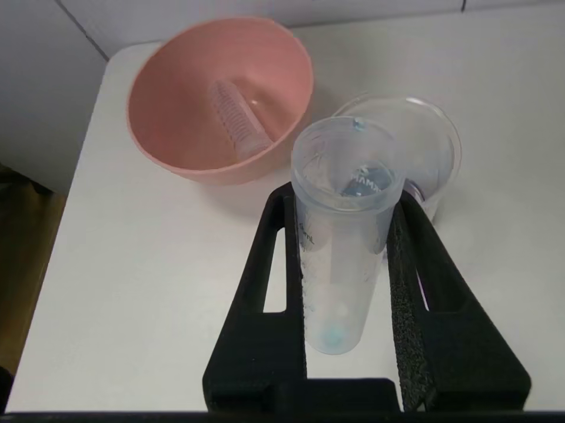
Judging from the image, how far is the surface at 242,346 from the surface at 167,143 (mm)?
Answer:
283
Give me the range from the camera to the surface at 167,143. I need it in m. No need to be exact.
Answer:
0.33
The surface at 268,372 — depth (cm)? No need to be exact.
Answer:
7
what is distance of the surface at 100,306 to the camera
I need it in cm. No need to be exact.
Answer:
34
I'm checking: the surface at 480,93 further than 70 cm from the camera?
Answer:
Nope
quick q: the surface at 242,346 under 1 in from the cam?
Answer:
Nope
